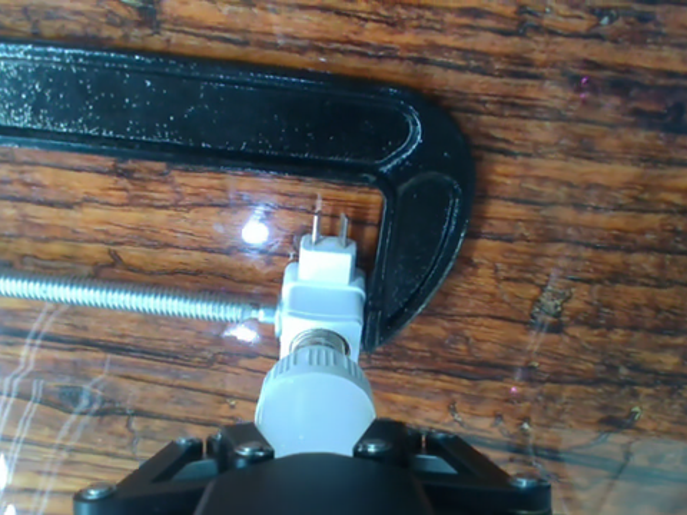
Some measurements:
**Question:** Camera distance of the surface at (633,425) (centimeters)?
**Answer:** 39.7

**Question:** Is the surface at (683,303) nearer to the camera than the surface at (594,441), or the other way round?
**Answer:** surface at (683,303)

**Question:** Any idea how far the surface at (683,303) is from the surface at (660,215) (centimeters)?
**Answer:** 5.9

**Question:** dist the surface at (633,425) to the surface at (178,396) (centimeters)?
**Answer:** 27.6

